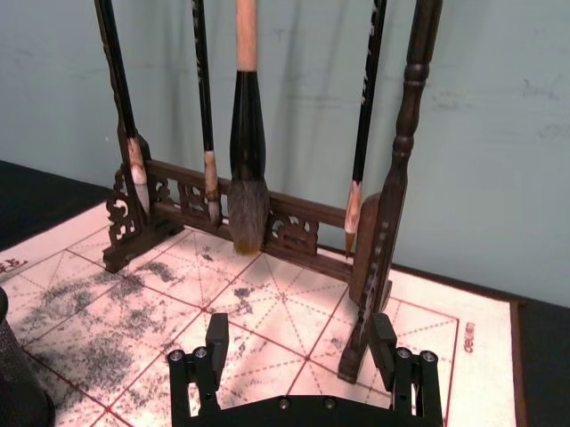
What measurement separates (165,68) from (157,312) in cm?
27.9

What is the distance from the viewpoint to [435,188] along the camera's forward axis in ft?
1.100

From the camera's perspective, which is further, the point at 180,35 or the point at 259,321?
the point at 180,35

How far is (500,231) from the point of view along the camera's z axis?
0.326m

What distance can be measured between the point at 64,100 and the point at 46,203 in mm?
153

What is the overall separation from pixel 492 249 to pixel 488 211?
0.040 m

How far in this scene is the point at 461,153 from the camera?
0.313 m

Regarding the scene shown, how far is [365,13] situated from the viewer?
0.299m

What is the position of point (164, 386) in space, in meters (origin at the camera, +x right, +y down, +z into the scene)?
(-0.085, 0.124, 0.249)

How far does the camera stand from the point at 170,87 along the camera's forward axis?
0.419m

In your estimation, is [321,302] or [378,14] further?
[321,302]

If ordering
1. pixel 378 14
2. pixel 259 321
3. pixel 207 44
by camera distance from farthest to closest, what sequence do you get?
pixel 207 44 → pixel 259 321 → pixel 378 14

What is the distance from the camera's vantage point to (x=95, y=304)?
0.320m

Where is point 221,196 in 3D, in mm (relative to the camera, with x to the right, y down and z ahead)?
(-54, -15, 307)

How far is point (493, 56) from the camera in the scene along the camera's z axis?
274 mm

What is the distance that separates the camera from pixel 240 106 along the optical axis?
0.230 metres

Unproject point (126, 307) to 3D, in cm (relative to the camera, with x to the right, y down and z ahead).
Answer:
(-14.1, 8.5, 31.7)

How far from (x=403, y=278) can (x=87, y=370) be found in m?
0.290

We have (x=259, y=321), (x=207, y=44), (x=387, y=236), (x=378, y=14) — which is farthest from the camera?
(x=207, y=44)

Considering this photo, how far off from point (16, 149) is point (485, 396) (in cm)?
75.5

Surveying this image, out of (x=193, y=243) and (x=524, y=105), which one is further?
(x=193, y=243)

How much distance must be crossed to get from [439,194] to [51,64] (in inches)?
21.06

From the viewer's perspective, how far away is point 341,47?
1.042 ft
